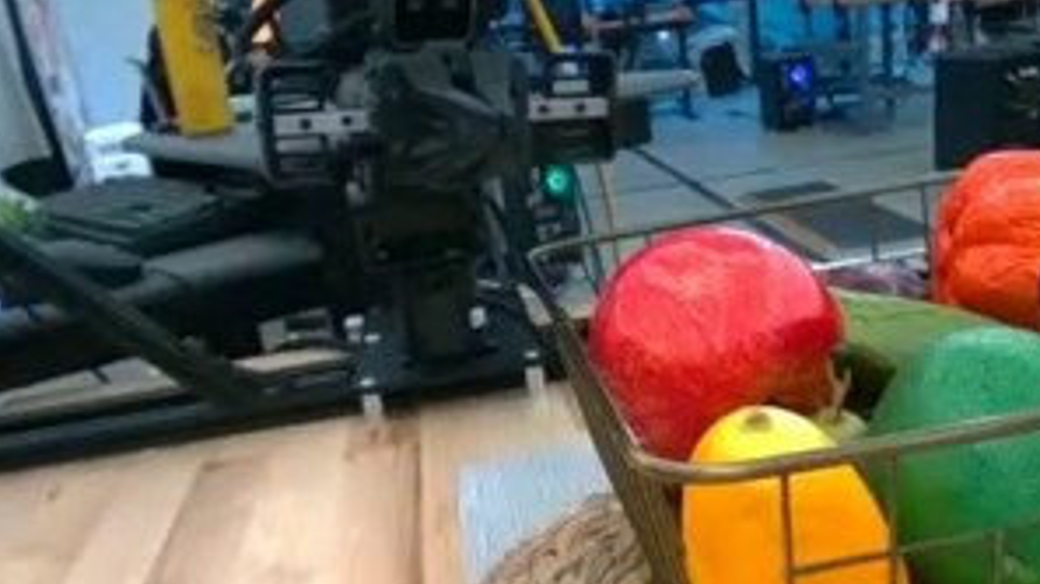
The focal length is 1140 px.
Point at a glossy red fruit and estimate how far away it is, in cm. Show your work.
Position in the image: (716, 333)
Endpoints: (601, 373), (829, 293)
Size in pixels = sqrt((829 - 601)^2 + (373 - 293)^2) = 242 px
Physical size: about 7.5 cm
Depth = focal length * physical size / size in pixels = 1140 * 7.5 / 242 = 35.3 cm
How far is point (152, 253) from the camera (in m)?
0.993
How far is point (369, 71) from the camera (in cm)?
54.2
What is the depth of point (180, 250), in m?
1.008
